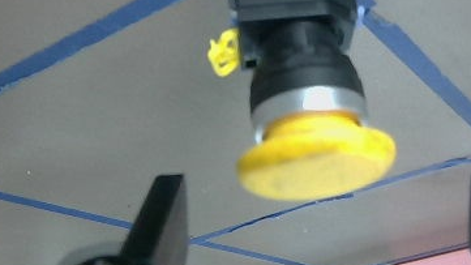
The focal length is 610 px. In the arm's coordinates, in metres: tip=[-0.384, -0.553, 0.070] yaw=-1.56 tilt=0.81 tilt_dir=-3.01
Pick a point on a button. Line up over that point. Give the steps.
Button: at (307, 59)
Spot straight below the gripper: (328, 190)
Offset right in the picture ≈ -0.003 m
Offset up in the picture ≈ 0.033 m
Picture right, in the arm's axes = (cos(yaw), sin(yaw)) = (cos(-1.56), sin(-1.56)) = (0.011, -1.000)
Picture up, in the arm's axes = (-sin(yaw), cos(yaw)) = (1.000, 0.011)
Move = offset right × picture right + offset up × picture up = -0.003 × (0.011, -1.000) + 0.033 × (1.000, 0.011) = (0.033, 0.003) m
Target = tip + move = (-0.384, -0.553) + (0.033, 0.003) = (-0.351, -0.550) m
Distance to move = √(0.033² + 0.003²) = 0.033 m
Lined up already (within 0.02 m)? 0.033 ≥ 0.02, so no
